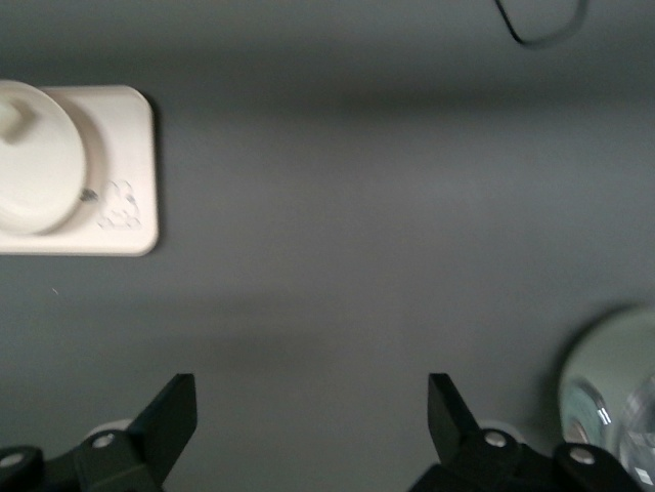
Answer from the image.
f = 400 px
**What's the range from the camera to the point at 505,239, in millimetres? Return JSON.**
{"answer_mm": 527}

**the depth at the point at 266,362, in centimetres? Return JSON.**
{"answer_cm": 56.7}

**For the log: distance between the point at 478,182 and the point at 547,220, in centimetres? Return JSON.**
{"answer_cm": 10.4}

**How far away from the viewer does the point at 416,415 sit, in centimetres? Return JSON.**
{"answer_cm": 56.4}

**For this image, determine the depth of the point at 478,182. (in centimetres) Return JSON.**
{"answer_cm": 52.0}

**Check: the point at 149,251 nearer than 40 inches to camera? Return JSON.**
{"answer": true}

